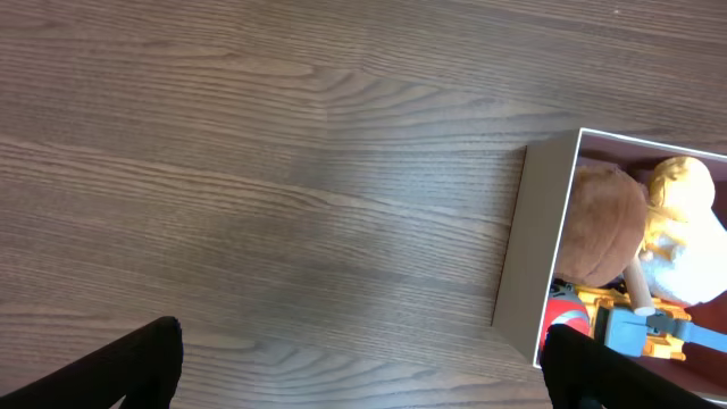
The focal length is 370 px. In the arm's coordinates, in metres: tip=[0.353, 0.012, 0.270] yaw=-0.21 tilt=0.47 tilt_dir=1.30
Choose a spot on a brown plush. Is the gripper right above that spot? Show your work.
Brown plush: at (604, 226)
Spot straight below the gripper: (355, 241)
Error right in the image ≈ 0.201 m
Error up in the image ≈ 0.021 m
Image right, in the arm's axes = (cos(yaw), sin(yaw)) = (cos(-0.21), sin(-0.21)) = (0.978, -0.208)
Image up, in the arm's axes = (-sin(yaw), cos(yaw)) = (0.208, 0.978)
Move = error right × image right + error up × image up = 0.201 × (0.978, -0.208) + 0.021 × (0.208, 0.978) = (0.201, -0.021) m
New position = tip + move = (0.353, 0.012) + (0.201, -0.021) = (0.554, -0.009) m
Length of the move = √(0.201² + (-0.021)²) = 0.202 m
Lined up (within 0.02 m)? 0.202 ≥ 0.02, so no
